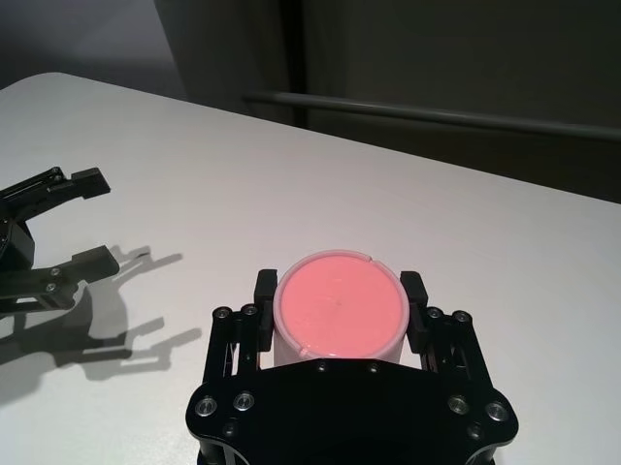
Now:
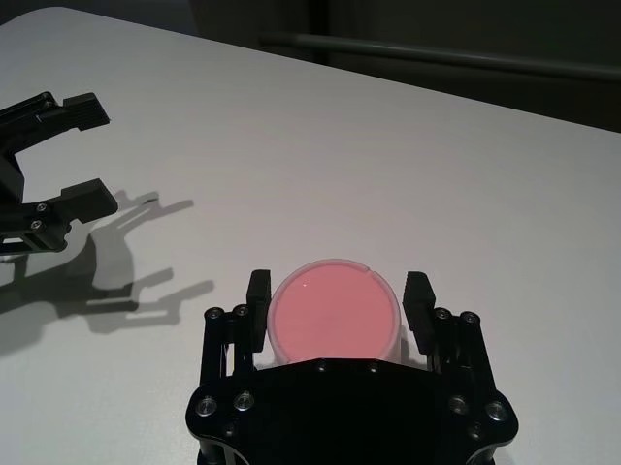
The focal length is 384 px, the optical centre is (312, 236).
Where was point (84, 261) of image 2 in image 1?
[81, 312]
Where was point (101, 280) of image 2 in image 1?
[96, 330]
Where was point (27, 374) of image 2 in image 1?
[25, 422]
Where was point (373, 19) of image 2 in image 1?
[346, 78]
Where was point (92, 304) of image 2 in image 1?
[88, 353]
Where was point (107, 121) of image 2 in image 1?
[108, 190]
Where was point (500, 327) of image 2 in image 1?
hidden
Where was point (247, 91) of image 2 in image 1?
[231, 152]
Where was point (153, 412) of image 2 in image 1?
[146, 452]
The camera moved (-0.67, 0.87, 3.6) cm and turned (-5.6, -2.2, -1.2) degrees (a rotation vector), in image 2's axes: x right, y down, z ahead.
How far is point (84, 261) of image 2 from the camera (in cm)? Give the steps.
Same point in image 1: (81, 312)
Lens distortion: small
Without the rotation = (81, 312) rotated by (5.6, 2.2, 1.2) degrees = (102, 268)
Parallax in x = 102 − 84 = 18 px
Pixels from centre = 102 − 312 = -210 px
Depth = (focal length × move right − pixels from centre × move ahead) ÷ parallax = (384 × (-0.67) − (-210) × 3.6) ÷ 18 = (-257.28 − (-756)) ÷ 18 = 498.72 ÷ 18 = 27.7 cm
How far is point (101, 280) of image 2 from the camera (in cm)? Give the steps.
Same point in image 1: (96, 330)
Lens distortion: small
Without the rotation = (96, 330) rotated by (5.6, 2.2, 1.2) degrees = (117, 285)
Parallax in x = 117 − 101 = 16 px
Pixels from centre = 117 − 312 = -195 px
Depth = (focal length × move right − pixels from centre × move ahead) ÷ parallax = (384 × (-0.67) − (-195) × 3.6) ÷ 16 = (-257.28 − (-702)) ÷ 16 = 444.72 ÷ 16 = 27.8 cm
